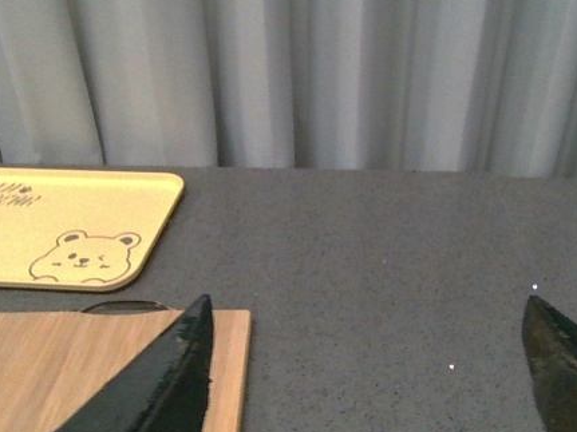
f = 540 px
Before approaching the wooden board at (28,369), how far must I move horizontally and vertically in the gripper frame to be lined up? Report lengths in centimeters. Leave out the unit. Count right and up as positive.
-24.2, -27.4
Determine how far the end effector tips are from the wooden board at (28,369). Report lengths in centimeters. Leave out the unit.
42.9
